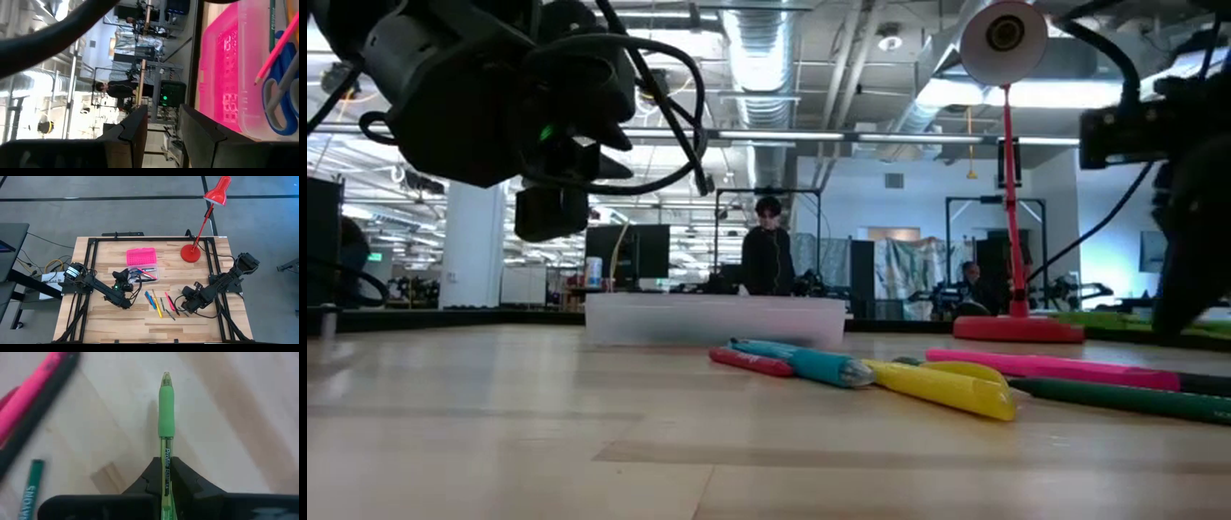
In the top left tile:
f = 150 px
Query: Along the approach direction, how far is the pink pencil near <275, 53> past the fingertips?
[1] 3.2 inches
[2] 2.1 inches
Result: [1]
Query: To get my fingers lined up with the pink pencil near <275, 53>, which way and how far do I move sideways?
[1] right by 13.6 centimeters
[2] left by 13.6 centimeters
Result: [1]
